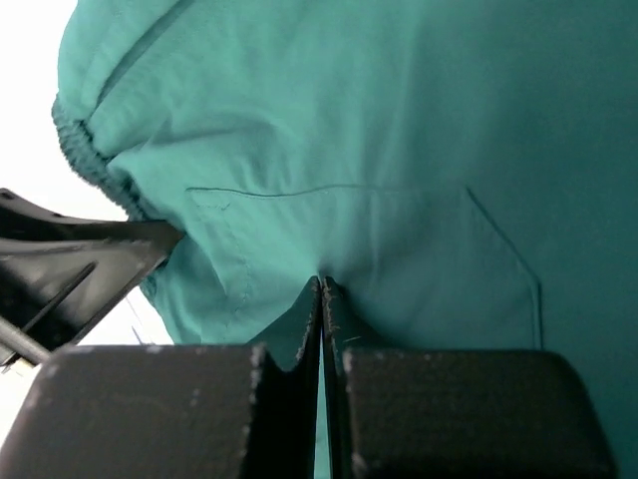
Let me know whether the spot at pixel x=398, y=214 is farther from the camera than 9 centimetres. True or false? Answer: true
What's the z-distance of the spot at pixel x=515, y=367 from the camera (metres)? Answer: 0.033 metres
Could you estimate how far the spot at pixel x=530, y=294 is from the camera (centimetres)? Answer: 10.5 centimetres
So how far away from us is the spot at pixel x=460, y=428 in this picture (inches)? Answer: 1.2 inches
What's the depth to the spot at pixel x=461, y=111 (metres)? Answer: 0.107 metres
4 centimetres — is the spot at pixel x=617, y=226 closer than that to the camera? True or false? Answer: false
